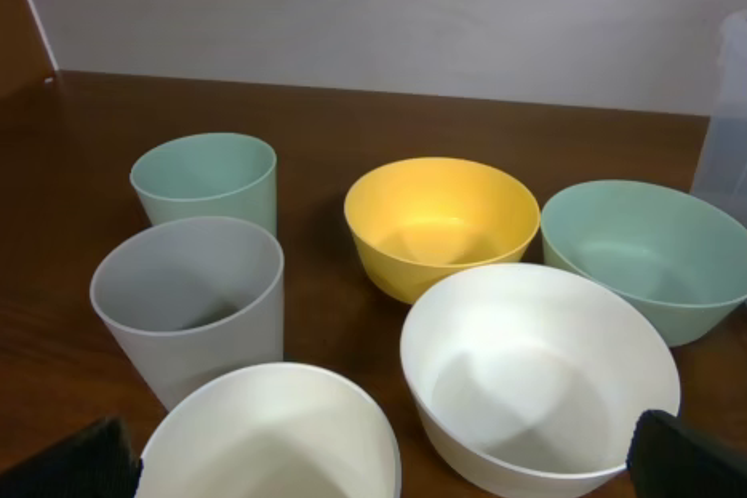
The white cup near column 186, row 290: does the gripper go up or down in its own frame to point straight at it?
Down.
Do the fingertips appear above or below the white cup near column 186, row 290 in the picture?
Below.
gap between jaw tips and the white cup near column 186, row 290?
Approx. 0.193 meters.
